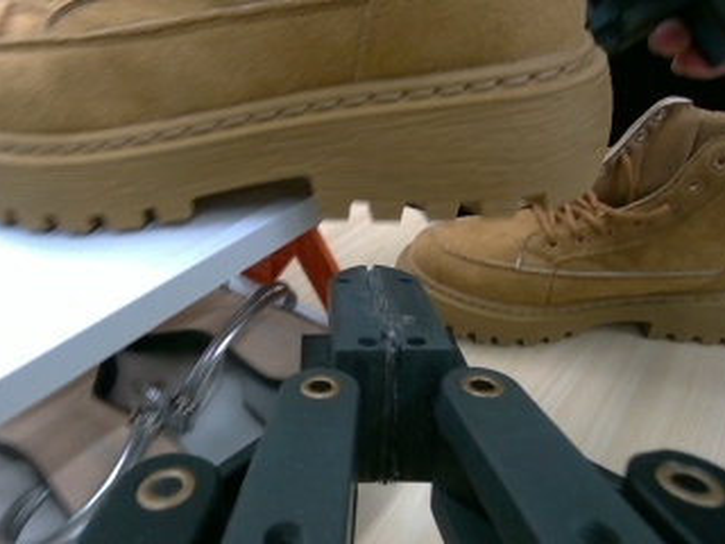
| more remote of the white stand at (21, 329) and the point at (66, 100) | point at (66, 100) |
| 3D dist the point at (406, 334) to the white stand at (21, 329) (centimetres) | 11 |
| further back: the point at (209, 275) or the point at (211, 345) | point at (211, 345) |
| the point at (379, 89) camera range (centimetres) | 14 |
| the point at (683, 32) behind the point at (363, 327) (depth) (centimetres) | 13 |
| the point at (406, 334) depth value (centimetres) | 8 |
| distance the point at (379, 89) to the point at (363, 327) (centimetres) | 9 |
